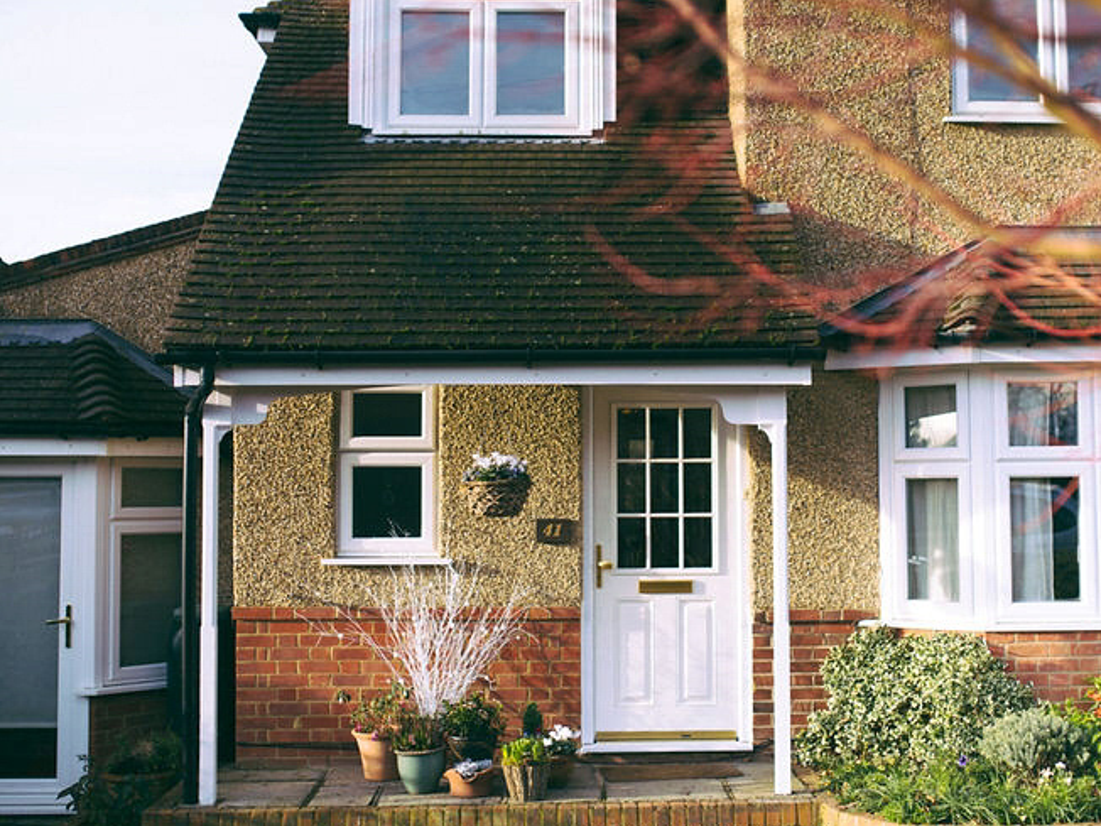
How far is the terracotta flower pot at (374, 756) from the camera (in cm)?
809.4
